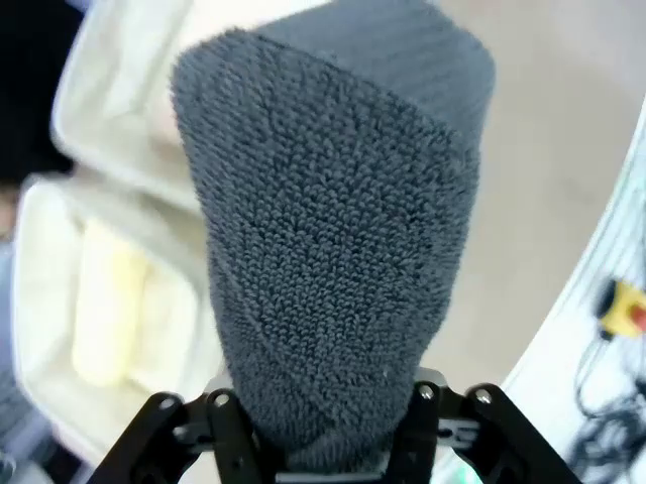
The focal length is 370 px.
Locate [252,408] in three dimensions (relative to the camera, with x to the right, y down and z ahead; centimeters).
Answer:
(-1.9, 4.3, 9.1)

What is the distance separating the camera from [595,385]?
0.504m

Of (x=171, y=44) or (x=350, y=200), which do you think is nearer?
(x=350, y=200)

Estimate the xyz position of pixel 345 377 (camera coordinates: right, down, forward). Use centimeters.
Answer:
(0.5, 3.0, 8.1)

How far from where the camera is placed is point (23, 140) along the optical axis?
44.1 cm

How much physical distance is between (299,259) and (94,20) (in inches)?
12.77

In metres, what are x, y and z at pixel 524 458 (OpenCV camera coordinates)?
(0.051, 0.053, 0.072)

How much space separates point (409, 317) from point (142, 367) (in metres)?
0.462

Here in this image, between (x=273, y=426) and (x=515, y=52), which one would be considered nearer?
(x=273, y=426)

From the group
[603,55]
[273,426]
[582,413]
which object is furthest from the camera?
[582,413]

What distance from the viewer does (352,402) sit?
0.083 m

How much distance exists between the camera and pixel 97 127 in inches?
12.12

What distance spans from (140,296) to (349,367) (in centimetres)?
37.4

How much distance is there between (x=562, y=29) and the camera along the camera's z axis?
28.3 centimetres

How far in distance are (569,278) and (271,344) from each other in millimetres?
383

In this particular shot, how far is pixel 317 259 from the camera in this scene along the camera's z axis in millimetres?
72

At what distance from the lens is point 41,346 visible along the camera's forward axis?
34.5cm

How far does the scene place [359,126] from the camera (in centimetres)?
6.3

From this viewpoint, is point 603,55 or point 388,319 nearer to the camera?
point 388,319

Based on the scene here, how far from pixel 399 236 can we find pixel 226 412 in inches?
2.69

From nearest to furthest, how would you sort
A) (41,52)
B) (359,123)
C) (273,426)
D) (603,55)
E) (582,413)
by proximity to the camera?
(359,123), (273,426), (603,55), (41,52), (582,413)

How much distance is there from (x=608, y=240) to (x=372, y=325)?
58.2 cm

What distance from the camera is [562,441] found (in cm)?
53.5
